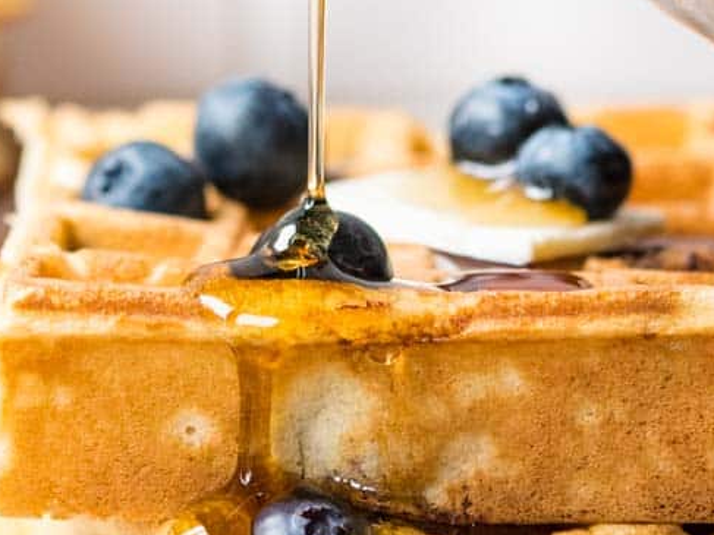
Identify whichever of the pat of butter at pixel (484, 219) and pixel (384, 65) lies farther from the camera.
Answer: Pixel (384, 65)
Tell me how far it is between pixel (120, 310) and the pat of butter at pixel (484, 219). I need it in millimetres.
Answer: Roughly 53 millimetres
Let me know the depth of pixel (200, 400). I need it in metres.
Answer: Roughly 0.434 metres
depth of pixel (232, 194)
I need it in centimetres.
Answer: Roughly 49.1 centimetres
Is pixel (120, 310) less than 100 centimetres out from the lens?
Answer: Yes
